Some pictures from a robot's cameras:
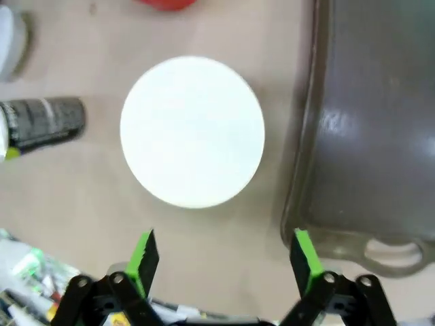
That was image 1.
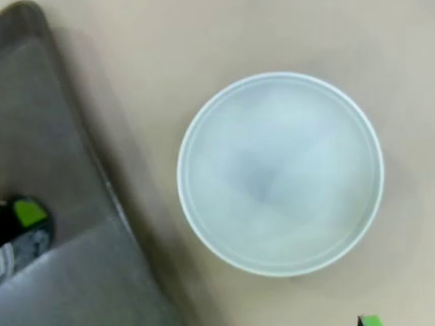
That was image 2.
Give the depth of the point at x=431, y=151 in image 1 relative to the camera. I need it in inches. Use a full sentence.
The depth of the point at x=431, y=151 in image 1 is 7.3in.
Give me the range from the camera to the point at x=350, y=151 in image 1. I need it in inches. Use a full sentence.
From where the picture was taken, the point at x=350, y=151 in image 1 is about 8.0in away.
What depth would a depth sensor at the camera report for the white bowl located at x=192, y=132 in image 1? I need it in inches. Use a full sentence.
The white bowl located at x=192, y=132 in image 1 lies at roughly 7.0in from the camera.
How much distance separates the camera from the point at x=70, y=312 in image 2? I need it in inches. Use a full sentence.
Judging by eye, the point at x=70, y=312 in image 2 is 10.4in from the camera.
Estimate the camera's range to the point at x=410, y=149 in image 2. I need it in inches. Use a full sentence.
From the lens, the point at x=410, y=149 in image 2 is about 8.9in away.
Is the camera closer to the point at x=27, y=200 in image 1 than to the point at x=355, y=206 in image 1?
No
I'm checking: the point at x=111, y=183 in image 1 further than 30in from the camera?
No
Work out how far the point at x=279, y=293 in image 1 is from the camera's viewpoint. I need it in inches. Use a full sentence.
From where the picture was taken, the point at x=279, y=293 in image 1 is about 10.2in away.
